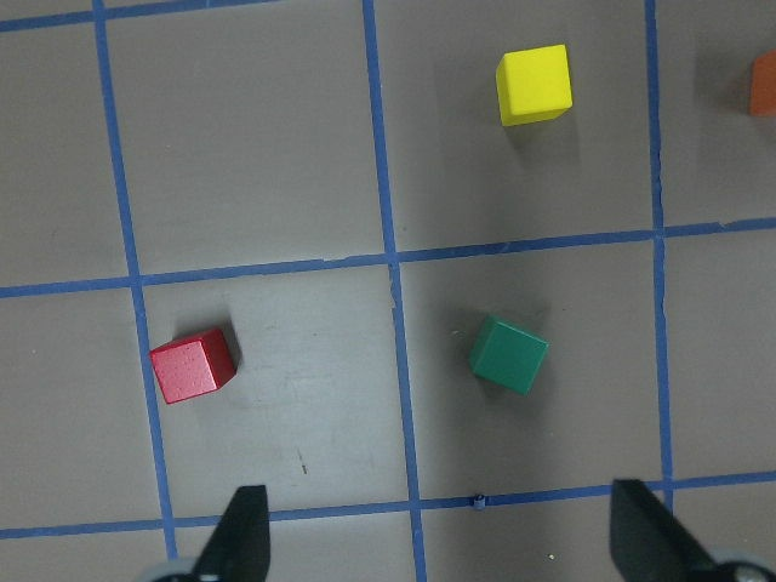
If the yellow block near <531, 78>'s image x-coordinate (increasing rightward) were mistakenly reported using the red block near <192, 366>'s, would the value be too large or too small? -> too small
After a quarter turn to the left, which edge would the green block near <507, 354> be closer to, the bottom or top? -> top
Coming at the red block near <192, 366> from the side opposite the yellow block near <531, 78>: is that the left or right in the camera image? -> left
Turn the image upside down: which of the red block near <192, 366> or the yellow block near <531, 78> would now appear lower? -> the yellow block
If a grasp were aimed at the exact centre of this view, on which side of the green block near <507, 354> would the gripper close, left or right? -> left
